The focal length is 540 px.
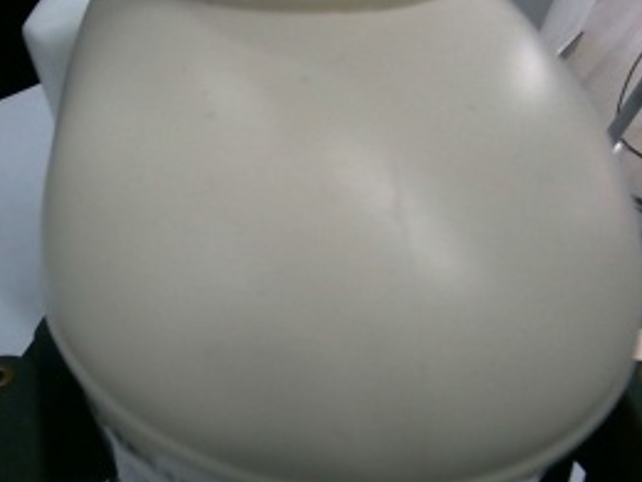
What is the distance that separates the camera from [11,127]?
0.46 metres

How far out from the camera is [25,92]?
49.6 cm

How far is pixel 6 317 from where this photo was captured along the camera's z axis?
32.6 centimetres

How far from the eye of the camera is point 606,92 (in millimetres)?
1810

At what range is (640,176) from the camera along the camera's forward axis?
1632mm

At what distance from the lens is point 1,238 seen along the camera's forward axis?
36.9 centimetres
